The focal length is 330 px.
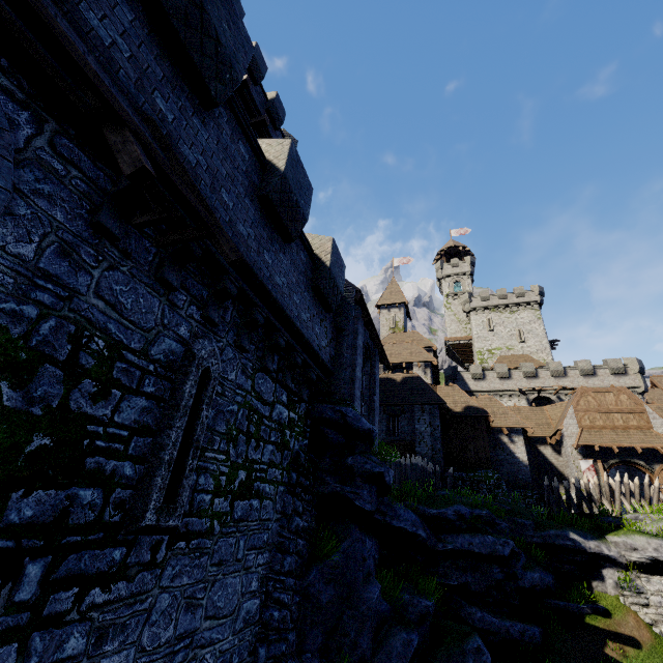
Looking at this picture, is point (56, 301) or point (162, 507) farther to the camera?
point (162, 507)

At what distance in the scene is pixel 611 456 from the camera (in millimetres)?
23516

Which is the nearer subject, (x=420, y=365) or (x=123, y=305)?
(x=123, y=305)

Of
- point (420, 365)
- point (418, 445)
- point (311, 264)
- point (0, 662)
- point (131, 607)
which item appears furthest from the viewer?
point (420, 365)

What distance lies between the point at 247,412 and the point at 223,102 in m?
5.35

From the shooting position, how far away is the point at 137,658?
12.7 ft

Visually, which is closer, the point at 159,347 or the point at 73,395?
the point at 73,395

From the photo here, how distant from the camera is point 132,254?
426 centimetres

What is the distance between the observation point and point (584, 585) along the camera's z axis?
46.5 feet

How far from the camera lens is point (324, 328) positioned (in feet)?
32.6

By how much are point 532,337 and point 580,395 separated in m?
25.7

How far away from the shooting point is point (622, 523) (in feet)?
53.8

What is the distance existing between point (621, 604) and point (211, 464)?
62.2 ft

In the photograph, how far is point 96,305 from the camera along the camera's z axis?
3.76m

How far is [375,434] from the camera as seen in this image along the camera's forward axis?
10406mm

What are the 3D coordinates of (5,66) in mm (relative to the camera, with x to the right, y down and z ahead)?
(-3066, -2490, 3119)

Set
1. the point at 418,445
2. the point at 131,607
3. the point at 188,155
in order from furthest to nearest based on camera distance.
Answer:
1. the point at 418,445
2. the point at 188,155
3. the point at 131,607

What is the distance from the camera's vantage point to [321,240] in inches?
388

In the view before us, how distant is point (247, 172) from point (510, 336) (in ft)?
172

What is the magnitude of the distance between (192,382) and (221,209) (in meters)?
2.84

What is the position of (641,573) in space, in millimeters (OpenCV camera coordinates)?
(13659, 10649, 14594)

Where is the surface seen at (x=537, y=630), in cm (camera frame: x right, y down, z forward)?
(748, 1088, 1206)

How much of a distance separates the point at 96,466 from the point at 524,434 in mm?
30042
